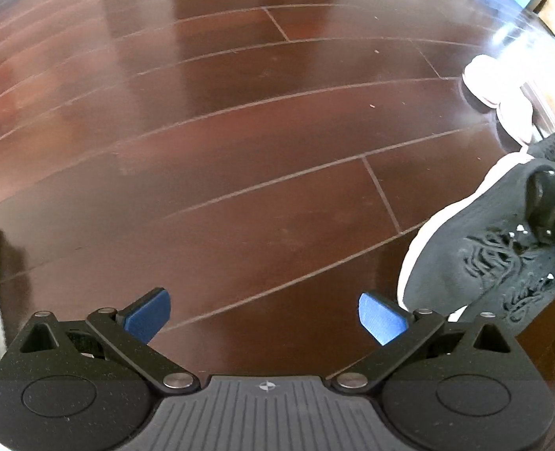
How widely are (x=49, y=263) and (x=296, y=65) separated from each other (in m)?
0.45

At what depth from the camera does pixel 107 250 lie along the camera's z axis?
30.1 centimetres

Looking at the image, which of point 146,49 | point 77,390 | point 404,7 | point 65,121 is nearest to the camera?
point 77,390

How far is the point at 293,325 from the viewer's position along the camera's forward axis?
0.32 metres

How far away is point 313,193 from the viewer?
1.192 ft

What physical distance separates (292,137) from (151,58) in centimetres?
25.9

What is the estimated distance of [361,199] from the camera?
0.37m

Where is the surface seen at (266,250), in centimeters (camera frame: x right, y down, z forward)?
(-1.2, 2.7, 33.4)

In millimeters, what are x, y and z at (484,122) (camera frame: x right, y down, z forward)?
(429, -212, 483)

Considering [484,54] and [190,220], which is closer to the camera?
[190,220]

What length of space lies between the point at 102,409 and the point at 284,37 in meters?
0.54

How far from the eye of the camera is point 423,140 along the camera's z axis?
1.398 ft

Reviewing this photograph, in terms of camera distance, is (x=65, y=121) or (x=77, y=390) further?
(x=65, y=121)

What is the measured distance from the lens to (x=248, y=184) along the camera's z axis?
0.35 m

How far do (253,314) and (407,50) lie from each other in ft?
1.87

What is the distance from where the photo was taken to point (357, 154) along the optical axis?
1.286 ft

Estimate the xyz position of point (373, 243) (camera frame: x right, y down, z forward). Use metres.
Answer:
(0.119, 0.022, 0.360)

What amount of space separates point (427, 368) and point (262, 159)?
329 millimetres

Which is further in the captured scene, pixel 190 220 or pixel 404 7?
pixel 404 7

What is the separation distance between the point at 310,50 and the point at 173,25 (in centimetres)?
24.3

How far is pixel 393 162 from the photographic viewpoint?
400 millimetres

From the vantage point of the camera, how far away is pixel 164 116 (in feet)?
1.18

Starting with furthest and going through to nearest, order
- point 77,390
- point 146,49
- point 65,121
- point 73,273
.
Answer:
point 146,49
point 65,121
point 73,273
point 77,390
